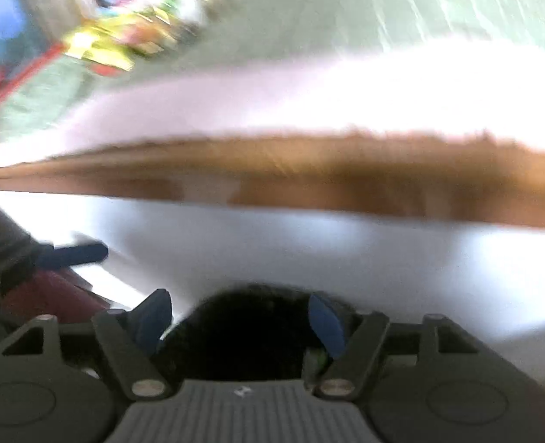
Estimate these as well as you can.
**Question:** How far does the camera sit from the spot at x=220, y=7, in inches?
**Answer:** 11.5 in

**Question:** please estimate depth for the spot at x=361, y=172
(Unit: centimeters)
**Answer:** 13.5 cm

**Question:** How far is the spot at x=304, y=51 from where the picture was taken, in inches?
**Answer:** 7.4 in

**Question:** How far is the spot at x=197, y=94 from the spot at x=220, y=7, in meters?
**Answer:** 0.183 m

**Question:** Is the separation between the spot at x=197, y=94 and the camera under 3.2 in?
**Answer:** nope

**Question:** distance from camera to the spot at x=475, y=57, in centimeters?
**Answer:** 14.1 cm

